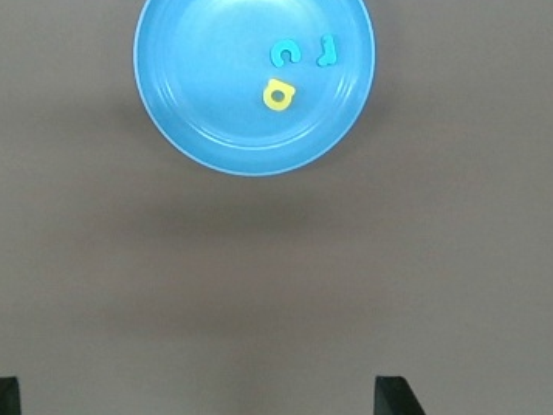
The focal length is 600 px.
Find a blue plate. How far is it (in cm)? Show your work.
Position in the image: (254, 44)
Endpoints: (133, 55), (374, 55)
Size in the image = 374 - 133 = 241 px
True size: about 19.7 cm
Distance from the camera = focal length * true size / size in the image = 600 * 19.7 / 241 = 49.0 cm
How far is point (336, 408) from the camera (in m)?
0.62
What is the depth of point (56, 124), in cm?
53.2
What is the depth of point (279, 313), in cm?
58.8
